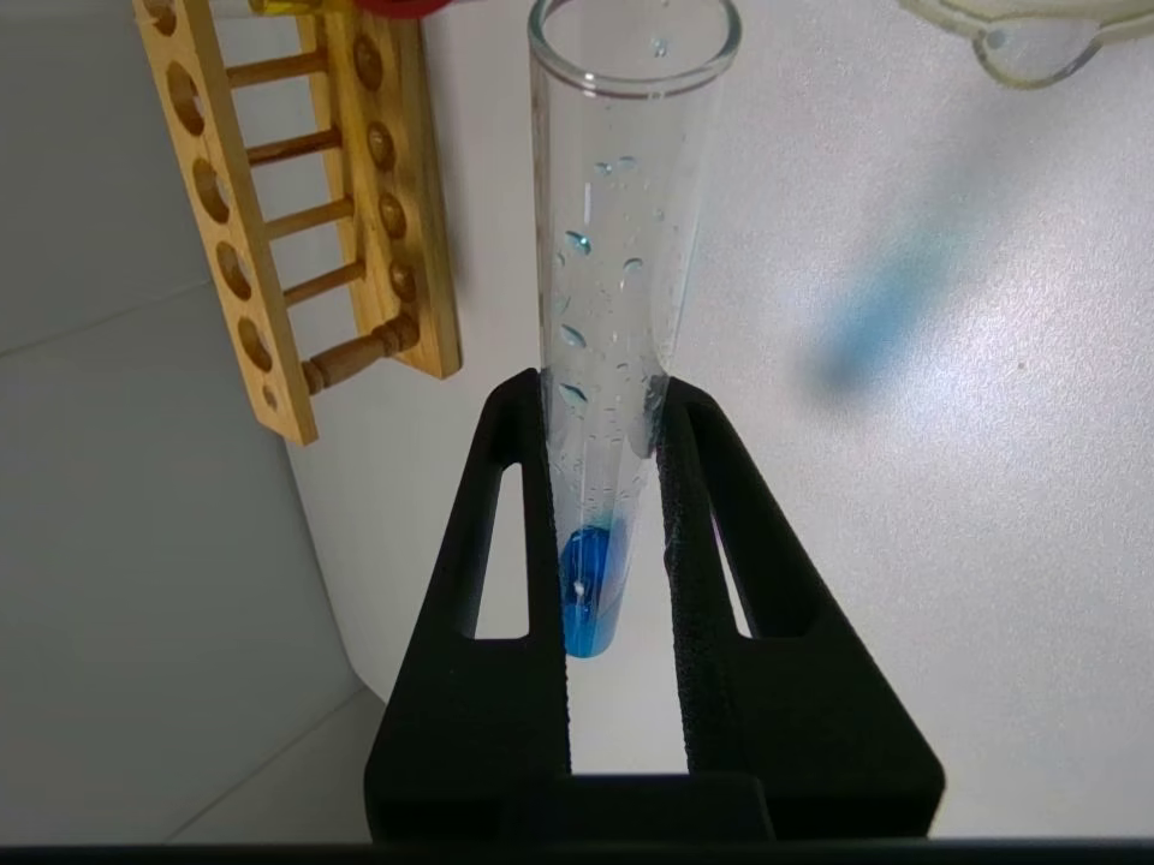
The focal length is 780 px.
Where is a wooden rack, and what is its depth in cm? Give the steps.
Position in the image: (361, 58)
Edge pixels: (199, 228), (437, 160)
Size in the image = √((437 − 199)² + (228 − 160)²) = 248 px
Real size ≈ 9.3 cm
Distance = focal length × real size / size in the image = 780 × 9.3 / 248 = 29.3 cm
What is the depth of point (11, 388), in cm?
43.5
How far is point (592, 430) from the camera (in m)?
0.122
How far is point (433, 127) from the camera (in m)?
0.301
